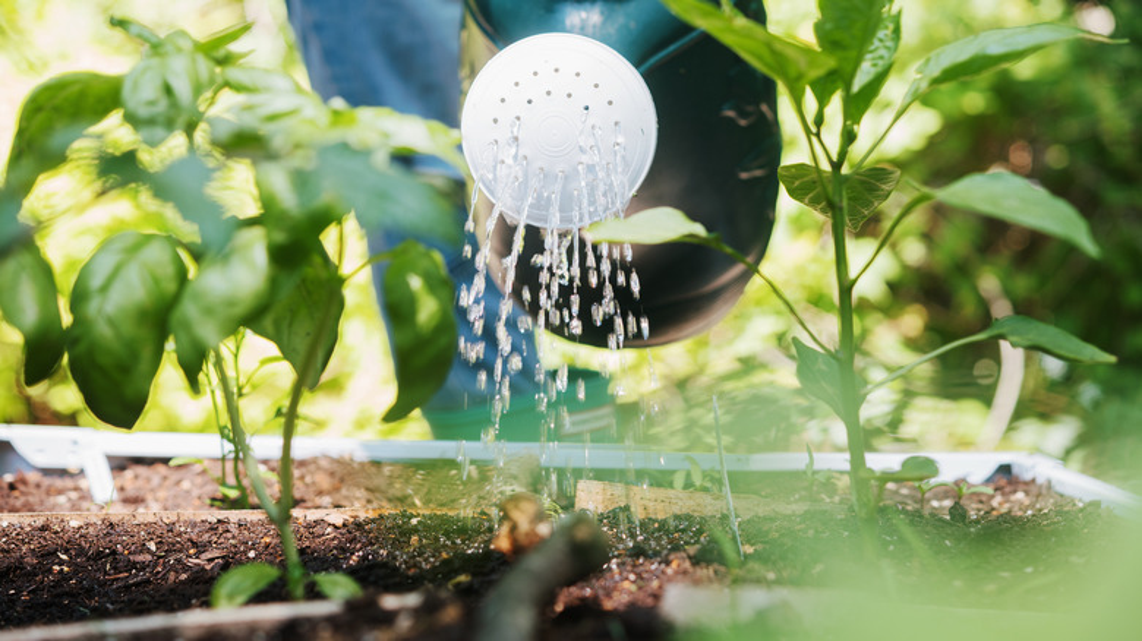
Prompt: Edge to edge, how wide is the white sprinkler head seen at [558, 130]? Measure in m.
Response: Maybe 0.118 m.

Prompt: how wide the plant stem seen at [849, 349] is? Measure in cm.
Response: About 0.9 cm, judging by the image.

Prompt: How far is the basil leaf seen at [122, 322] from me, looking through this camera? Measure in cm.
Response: About 46.2 cm.

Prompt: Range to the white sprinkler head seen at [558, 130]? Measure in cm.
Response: Close to 67.1 cm.

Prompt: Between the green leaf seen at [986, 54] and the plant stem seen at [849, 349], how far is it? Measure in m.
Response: Close to 0.151 m.

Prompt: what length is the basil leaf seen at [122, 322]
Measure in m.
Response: 0.079 m.

